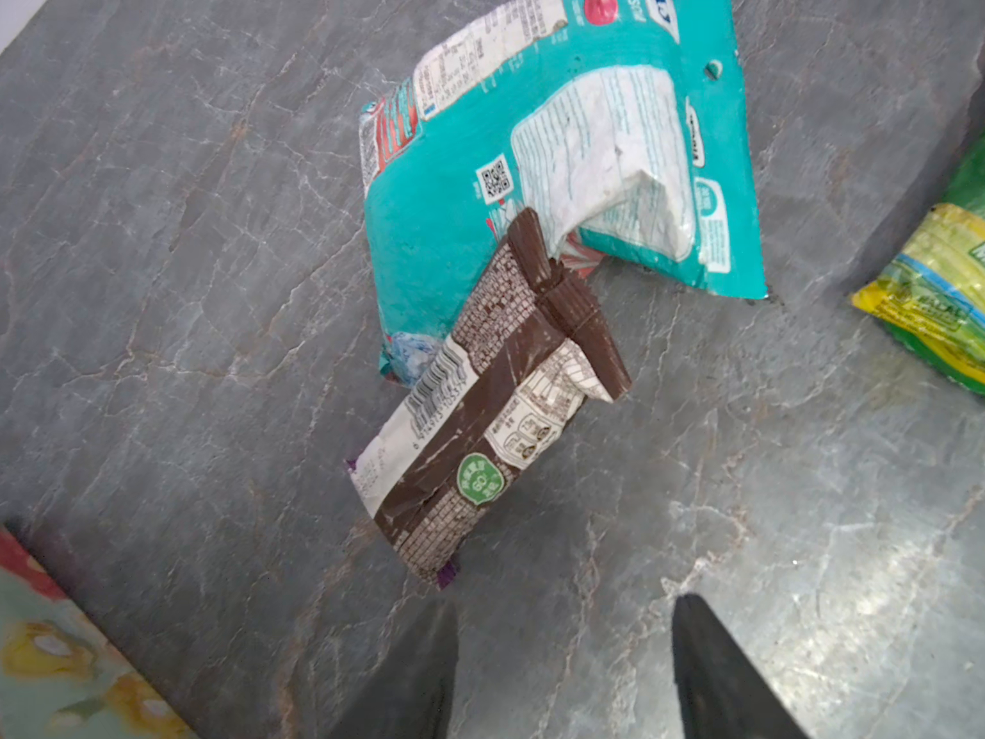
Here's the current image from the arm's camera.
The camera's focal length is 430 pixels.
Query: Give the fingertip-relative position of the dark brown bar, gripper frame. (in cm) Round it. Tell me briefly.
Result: I'd say 2 cm left, 2 cm up and 5 cm forward.
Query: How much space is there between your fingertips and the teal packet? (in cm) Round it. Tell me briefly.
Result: 11 cm from the fingertips.
